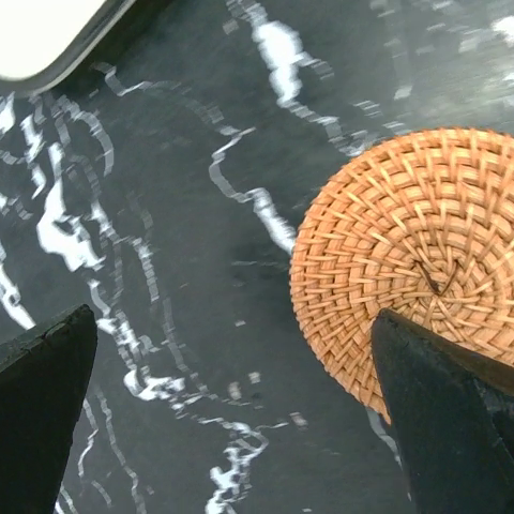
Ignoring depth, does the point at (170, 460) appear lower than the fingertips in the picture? Yes
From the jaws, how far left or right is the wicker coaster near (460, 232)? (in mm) 71 millimeters right
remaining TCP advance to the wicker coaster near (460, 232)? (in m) About 0.016 meters
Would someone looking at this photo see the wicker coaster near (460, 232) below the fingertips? No
